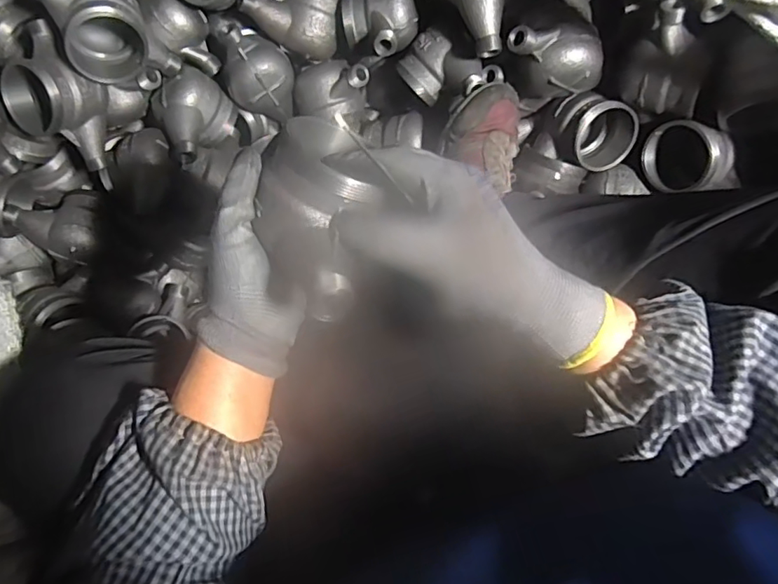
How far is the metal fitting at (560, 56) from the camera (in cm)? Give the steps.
Opposite edges: (508, 49), (602, 49)
True size: about 9.7 cm
Size in pixels = 602 - 508 = 94 px
Focal length: about 540 px
Depth = focal length * true size / size in pixels = 540 * 9.7 / 94 = 55.7 cm
